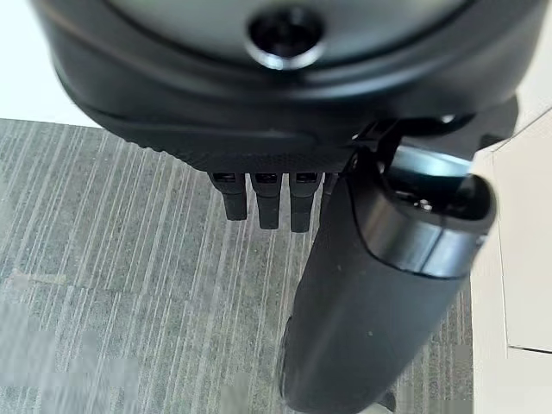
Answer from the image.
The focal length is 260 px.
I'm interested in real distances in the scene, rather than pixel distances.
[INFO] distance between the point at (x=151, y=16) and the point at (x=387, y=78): 4.3 cm.
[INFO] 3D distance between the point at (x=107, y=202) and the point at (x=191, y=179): 20.5 cm.
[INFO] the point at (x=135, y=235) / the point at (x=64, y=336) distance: 25.8 cm.
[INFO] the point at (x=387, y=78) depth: 4.9 cm.
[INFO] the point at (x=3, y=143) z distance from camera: 66.9 cm.
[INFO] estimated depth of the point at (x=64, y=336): 56.0 cm.
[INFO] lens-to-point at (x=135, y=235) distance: 60.3 cm.
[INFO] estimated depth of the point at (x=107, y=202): 62.4 cm.
